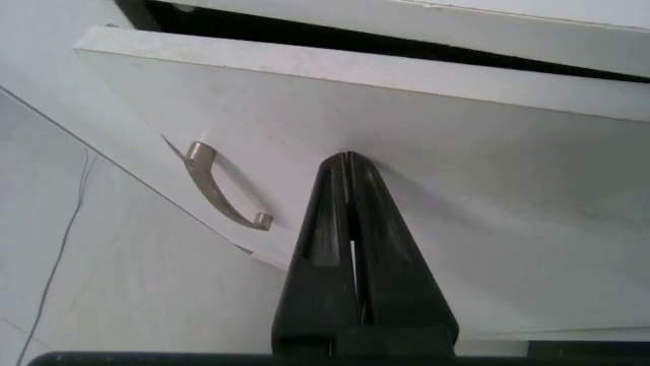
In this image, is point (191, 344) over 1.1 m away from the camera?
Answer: No
